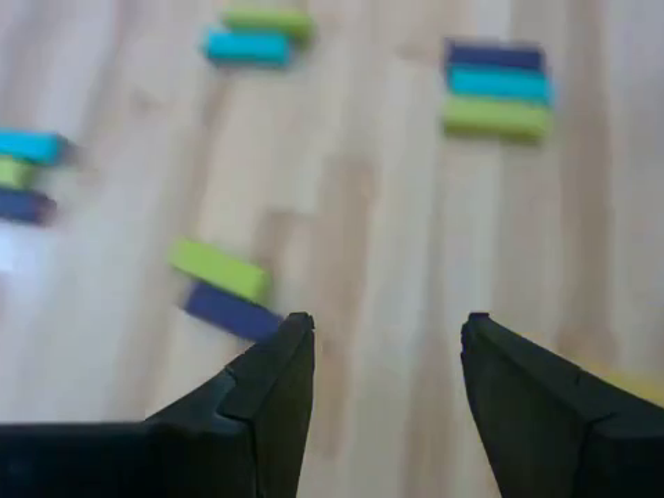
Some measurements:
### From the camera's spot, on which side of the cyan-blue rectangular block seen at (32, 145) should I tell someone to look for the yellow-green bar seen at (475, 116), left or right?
right

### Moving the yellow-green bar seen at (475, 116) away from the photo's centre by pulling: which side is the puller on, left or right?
right

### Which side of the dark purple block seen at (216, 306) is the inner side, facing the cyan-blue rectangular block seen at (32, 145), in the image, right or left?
left

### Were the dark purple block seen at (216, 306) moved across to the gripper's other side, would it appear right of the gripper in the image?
yes

